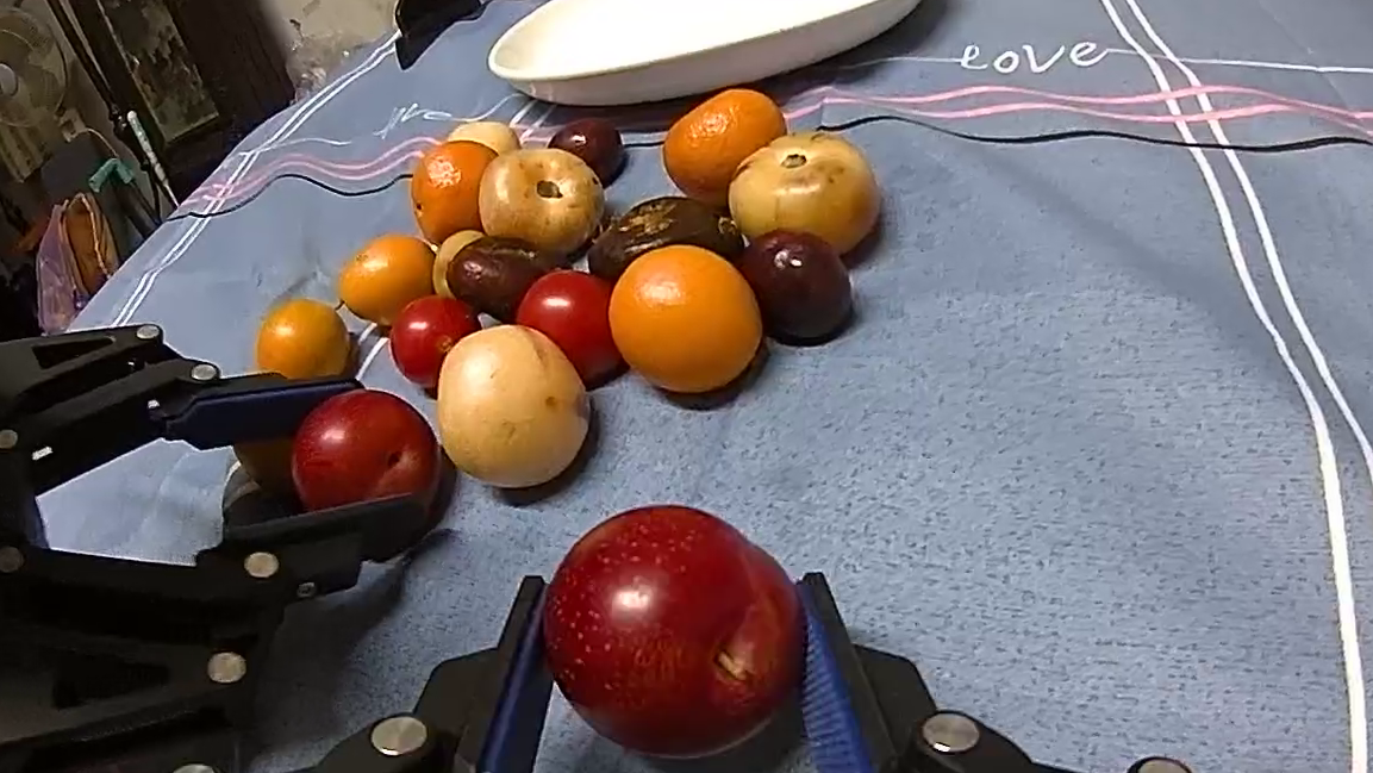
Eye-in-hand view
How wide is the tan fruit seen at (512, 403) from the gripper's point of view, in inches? 1.5 inches.
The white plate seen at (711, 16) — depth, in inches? 15.5 inches.
